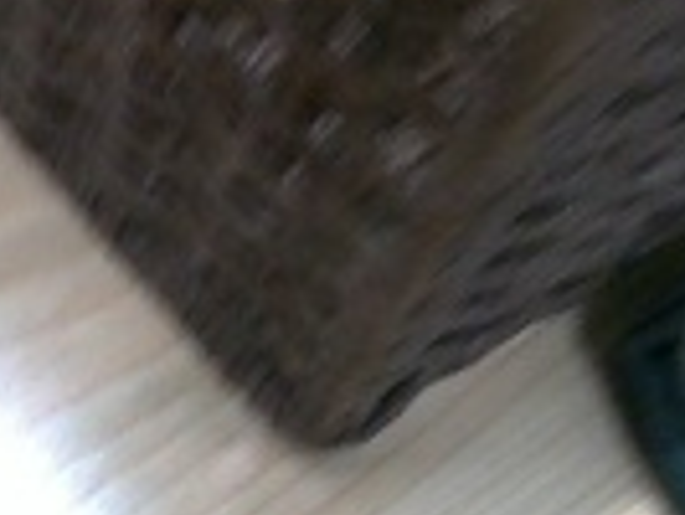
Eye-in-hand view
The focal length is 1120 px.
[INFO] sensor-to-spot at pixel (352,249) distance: 159 mm.
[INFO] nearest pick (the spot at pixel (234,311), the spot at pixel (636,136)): The spot at pixel (636,136).
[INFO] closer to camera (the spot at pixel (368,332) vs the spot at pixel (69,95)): The spot at pixel (368,332).
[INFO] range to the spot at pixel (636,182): 178 mm.
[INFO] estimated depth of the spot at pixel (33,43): 195 mm.
